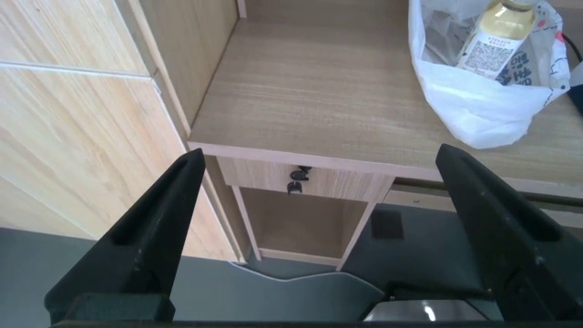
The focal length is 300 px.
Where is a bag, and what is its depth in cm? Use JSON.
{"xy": [485, 107], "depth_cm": 38.9}
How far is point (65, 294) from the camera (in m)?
0.07
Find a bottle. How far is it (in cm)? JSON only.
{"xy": [505, 24], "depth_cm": 36.4}
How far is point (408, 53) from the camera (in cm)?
53.6
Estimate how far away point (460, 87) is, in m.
0.39
